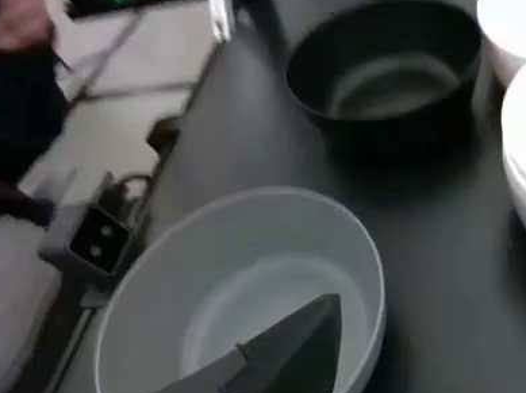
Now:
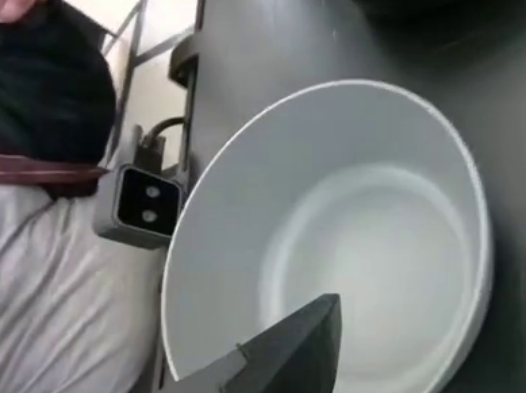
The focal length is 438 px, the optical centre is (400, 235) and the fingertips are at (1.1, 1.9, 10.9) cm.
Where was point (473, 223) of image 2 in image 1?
[374, 307]
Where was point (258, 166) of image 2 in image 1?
[217, 236]
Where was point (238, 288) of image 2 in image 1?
[166, 334]
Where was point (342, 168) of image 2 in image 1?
[279, 254]
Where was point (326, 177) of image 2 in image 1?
[264, 259]
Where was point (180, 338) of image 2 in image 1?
[107, 373]
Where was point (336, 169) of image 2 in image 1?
[273, 254]
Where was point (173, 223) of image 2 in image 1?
[116, 262]
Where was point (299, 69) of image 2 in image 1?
[265, 167]
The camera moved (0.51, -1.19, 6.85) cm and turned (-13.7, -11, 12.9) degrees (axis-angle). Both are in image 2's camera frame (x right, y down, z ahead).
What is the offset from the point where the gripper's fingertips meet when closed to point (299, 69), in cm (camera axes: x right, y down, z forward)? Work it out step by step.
In image 1: (265, 167)
Lens distortion: small
Corrected for the turn = (265, 167) rotated by (13.7, 11, -12.9) degrees = (324, 84)
Shift in x = 324 - 299 = 25 px
Pixels from centre = 324 - 400 = -76 px
Depth = (focal length × move right - pixels from centre × move ahead) / shift = (438 × 0.51 - (-76) × 6.85) / 25 = (223.38 - (-520.6)) / 25 = 743.98 / 25 = 29.8 cm
Right of the camera = (x - centre x) × depth / focal length = (299 - 400) × 29.8 / 438 = -6.9 cm
Down from the camera = (y - centre y) × depth / focal length = (69 - 235) × 29.8 / 438 = -11.3 cm
From the fingertips = (right, down, depth) - fingertips = (-6.9, -11.3, 29.8) - (1.1, 1.9, 10.9) = (-8.0, -13.2, 18.9) cm
If I closed now, would that point be between the fingertips? no
